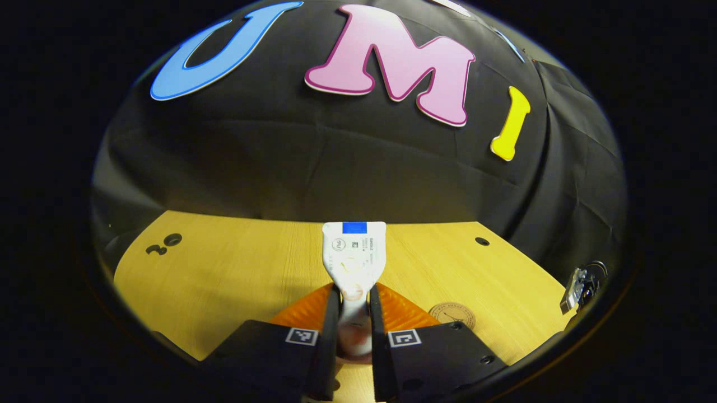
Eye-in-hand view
The spot at [367, 199] from the white toothpaste tube seen at [354, 256], distance?
=> 28.7 cm
The spot at [280, 299] from the coaster seen at [452, 315], distance?
=> 27.4 cm
The spot at [377, 220] from the spot at [490, 276], distance?
=> 33.9 cm
The spot at [268, 135] from the spot at [444, 266], distance?
=> 45.9 cm
Compute the depth of the spot at [268, 135] in camera coordinates.
=> 26.7 cm
